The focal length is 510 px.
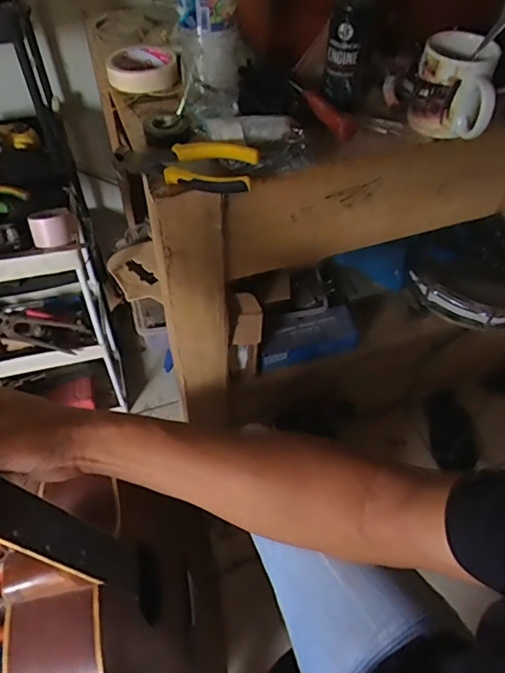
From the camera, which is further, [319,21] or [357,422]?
[357,422]

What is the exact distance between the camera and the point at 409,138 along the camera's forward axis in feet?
2.02

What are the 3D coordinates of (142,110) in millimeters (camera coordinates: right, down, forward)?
(-141, -289, 635)

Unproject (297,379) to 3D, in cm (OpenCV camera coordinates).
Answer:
(8.6, 8.3, 97.6)

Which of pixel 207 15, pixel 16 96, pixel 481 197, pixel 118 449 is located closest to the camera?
pixel 118 449

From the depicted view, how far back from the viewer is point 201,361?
794mm

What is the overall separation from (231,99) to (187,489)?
45.4 cm

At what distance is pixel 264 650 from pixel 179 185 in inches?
35.57

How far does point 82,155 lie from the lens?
1055mm

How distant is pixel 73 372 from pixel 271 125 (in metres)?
0.83

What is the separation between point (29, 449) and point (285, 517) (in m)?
0.20

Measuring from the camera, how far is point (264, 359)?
89.7 centimetres

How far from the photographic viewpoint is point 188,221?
56.5 cm

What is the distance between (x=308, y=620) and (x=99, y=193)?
94.9cm

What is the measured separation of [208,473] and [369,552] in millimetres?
136

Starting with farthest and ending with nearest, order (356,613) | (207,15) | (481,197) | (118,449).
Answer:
(481,197), (356,613), (207,15), (118,449)

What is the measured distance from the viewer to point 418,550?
1.158ft

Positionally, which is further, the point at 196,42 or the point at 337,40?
the point at 337,40

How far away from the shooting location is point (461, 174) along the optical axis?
2.196ft

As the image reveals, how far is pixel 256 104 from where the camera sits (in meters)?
0.61

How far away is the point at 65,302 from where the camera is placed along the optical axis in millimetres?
1065

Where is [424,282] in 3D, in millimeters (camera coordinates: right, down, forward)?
(338, -106, 993)

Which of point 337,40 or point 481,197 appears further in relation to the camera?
point 481,197
